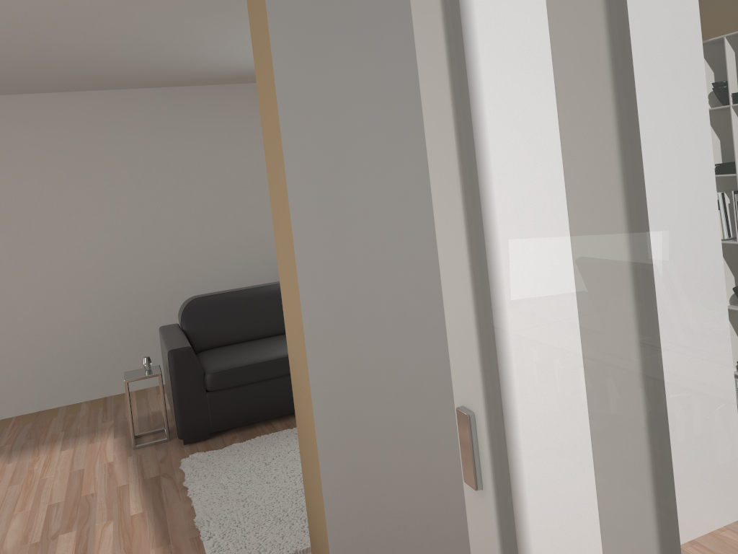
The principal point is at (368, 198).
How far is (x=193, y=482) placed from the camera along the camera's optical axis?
3563 millimetres

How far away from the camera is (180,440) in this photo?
428 cm

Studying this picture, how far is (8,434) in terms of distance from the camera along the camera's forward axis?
4782 mm

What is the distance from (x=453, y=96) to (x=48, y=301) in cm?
510

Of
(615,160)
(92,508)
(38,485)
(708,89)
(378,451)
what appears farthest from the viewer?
(38,485)

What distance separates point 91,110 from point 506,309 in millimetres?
5134

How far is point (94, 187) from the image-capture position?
17.9 ft

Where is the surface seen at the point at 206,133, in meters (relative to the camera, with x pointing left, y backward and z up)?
(1.49, -5.80, 0.60)

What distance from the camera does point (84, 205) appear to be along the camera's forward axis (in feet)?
17.8

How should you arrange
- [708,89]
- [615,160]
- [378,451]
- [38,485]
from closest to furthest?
1. [708,89]
2. [615,160]
3. [378,451]
4. [38,485]

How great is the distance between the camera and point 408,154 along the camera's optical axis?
2136 millimetres

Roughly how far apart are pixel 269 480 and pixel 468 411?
8.45ft

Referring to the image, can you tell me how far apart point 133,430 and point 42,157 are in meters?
2.47

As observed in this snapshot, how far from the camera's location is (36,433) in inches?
186

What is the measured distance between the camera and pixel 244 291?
5.05 metres

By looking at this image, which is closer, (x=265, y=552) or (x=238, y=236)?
(x=265, y=552)

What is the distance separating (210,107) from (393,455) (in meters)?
4.36

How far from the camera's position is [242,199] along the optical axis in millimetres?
5915

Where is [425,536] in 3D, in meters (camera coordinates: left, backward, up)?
(-0.19, -2.14, -1.14)

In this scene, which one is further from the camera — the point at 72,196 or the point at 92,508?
the point at 72,196

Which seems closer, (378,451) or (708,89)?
(708,89)

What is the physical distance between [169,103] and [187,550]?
3821 mm

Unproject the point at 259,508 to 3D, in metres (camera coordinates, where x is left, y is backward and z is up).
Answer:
(0.55, -3.16, -1.55)
